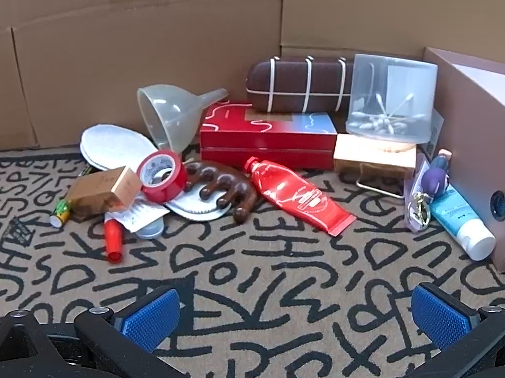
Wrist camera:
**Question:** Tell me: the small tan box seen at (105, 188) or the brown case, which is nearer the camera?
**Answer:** the small tan box

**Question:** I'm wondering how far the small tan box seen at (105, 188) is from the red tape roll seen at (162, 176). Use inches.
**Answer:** 2.4 inches

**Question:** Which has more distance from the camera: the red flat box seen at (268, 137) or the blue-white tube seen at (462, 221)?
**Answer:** the red flat box

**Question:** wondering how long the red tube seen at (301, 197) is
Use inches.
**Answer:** 4.5 inches

